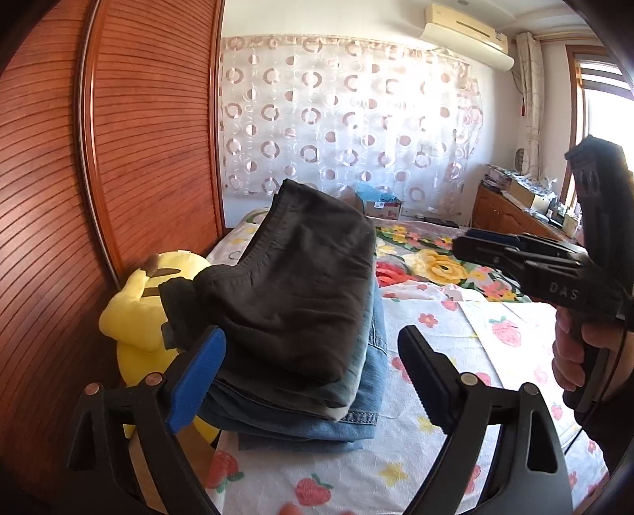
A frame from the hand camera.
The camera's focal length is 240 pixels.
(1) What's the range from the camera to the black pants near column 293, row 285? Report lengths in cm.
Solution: About 19.7 centimetres
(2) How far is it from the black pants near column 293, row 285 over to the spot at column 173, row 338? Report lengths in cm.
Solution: About 10.5 centimetres
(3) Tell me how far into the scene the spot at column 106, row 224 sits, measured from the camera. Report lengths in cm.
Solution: About 41.7 centimetres
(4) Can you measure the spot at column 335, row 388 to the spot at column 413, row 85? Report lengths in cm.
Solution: About 212.2 centimetres
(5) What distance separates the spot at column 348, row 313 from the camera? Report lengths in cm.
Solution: About 17.2 centimetres
